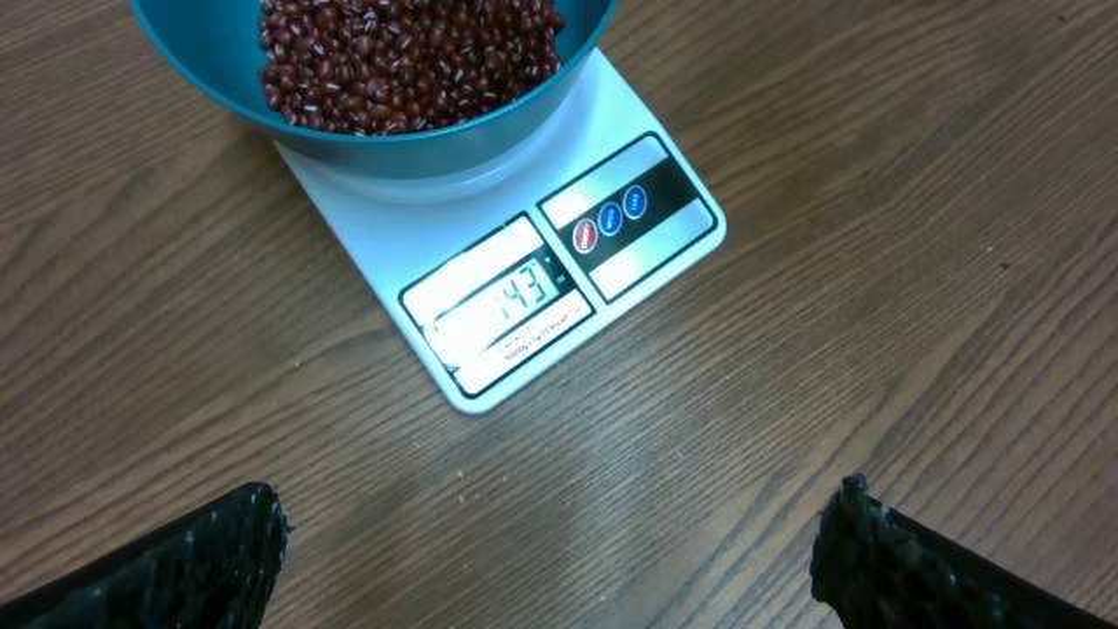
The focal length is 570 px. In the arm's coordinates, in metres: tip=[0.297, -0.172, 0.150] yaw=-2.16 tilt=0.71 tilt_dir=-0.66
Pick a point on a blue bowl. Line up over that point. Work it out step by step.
Blue bowl: at (203, 32)
Going straight down, the gripper lands at: (534, 484)
Gap right in the picture ≈ -0.126 m
Gap up in the picture ≈ 0.158 m
Picture right, in the arm's axes = (cos(yaw), sin(yaw)) = (cos(-2.16), sin(-2.16)) = (-0.556, -0.831)
Picture up, in the arm's axes = (-sin(yaw), cos(yaw)) = (0.831, -0.556)
Move = gap right × picture right + gap up × picture up = -0.126 × (-0.556, -0.831) + 0.158 × (0.831, -0.556) = (0.201, 0.017) m
New position = tip + move = (0.297, -0.172) + (0.201, 0.017) = (0.498, -0.155) m
Distance to move = √(0.201² + 0.017²) = 0.202 m
Lined up before the move (within 0.02 m)? 0.202 ≥ 0.02, so no
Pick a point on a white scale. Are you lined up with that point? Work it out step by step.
White scale: at (510, 252)
Going straight down, the gripper lands at: (534, 484)
Gap right in the picture ≈ -0.013 m
Gap up in the picture ≈ 0.098 m
Picture right, in the arm's axes = (cos(yaw), sin(yaw)) = (cos(-2.16), sin(-2.16)) = (-0.556, -0.831)
Picture up, in the arm's axes = (-sin(yaw), cos(yaw)) = (0.831, -0.556)
Move = gap right × picture right + gap up × picture up = -0.013 × (-0.556, -0.831) + 0.098 × (0.831, -0.556) = (0.089, -0.044) m
New position = tip + move = (0.297, -0.172) + (0.089, -0.044) = (0.386, -0.216) m
Distance to move = √(0.089² + (-0.044)²) = 0.099 m
Lined up (within 0.02 m)? 0.099 ≥ 0.02, so no
